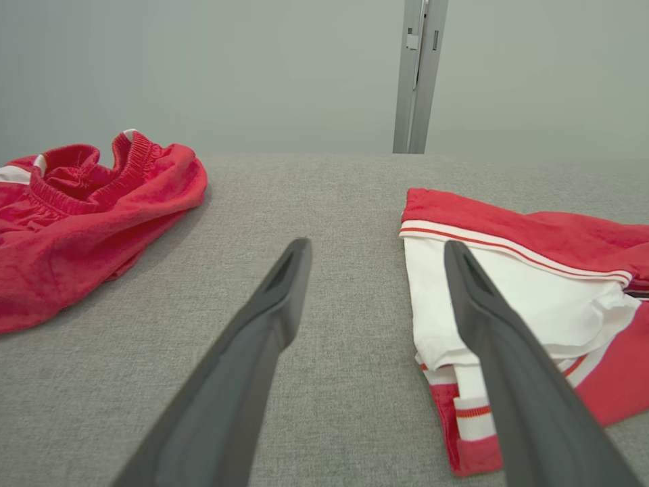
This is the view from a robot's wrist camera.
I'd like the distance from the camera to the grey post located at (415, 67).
25.4 inches, roughly.
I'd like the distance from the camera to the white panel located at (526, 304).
7.7 inches, roughly.
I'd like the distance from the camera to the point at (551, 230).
9.3 inches, roughly.
